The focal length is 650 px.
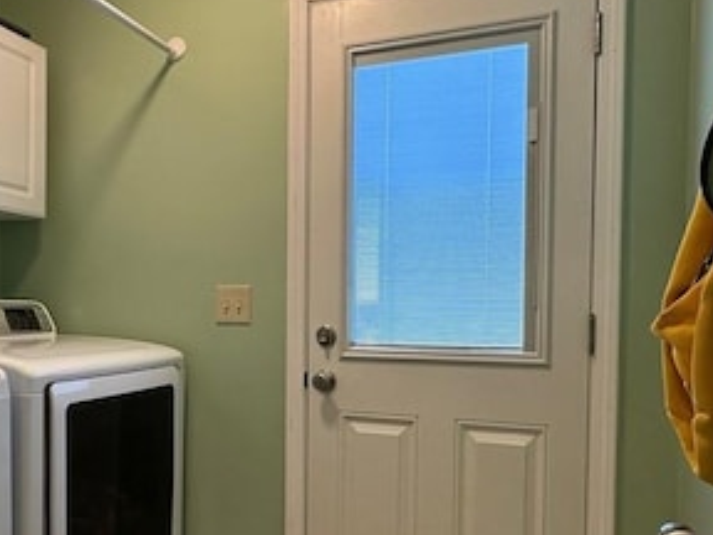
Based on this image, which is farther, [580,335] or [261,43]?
[261,43]

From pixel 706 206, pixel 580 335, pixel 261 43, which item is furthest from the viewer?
pixel 261 43

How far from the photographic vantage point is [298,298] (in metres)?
2.01

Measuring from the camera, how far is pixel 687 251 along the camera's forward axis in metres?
0.96

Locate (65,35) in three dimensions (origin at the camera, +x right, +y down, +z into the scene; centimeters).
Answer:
(-106, -83, 236)

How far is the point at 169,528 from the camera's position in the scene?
2.00 m

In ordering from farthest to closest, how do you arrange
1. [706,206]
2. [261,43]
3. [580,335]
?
[261,43] > [580,335] > [706,206]

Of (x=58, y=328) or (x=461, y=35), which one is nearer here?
(x=461, y=35)

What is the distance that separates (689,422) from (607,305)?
82cm

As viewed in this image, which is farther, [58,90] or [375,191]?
[58,90]

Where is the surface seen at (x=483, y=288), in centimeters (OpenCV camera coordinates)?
(35, 7, 189)

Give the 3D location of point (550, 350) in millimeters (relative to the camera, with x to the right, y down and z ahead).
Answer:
(516, 231, 1805)

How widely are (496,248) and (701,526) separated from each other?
2.76 ft

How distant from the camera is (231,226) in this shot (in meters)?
2.12

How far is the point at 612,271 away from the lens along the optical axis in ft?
5.76

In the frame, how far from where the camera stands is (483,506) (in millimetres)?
1835

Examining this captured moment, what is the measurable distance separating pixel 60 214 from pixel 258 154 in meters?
0.81

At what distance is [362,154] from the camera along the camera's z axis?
6.59 ft

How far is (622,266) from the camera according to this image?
1757mm

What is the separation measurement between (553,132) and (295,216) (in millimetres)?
758

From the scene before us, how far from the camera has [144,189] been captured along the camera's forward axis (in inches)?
87.6

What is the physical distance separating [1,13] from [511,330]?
2185mm

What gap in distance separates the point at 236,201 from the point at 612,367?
1211mm
